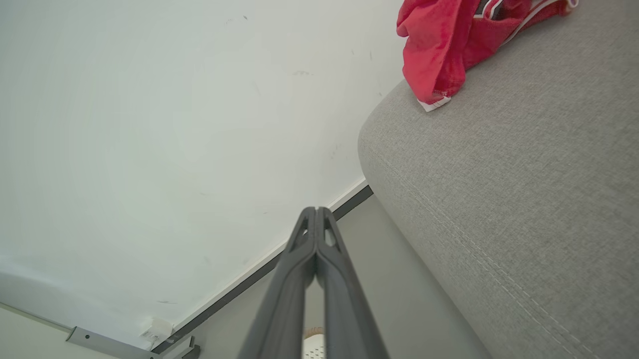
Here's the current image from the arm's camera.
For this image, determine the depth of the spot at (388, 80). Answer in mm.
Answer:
Around 630 mm
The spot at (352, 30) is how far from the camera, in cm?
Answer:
Around 55.9 cm
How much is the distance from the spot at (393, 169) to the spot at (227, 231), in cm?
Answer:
Around 62.9 cm
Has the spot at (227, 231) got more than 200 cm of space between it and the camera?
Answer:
No
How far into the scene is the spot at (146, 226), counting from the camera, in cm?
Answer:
Around 73.0 cm
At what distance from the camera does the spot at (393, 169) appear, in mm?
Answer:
Around 318 mm
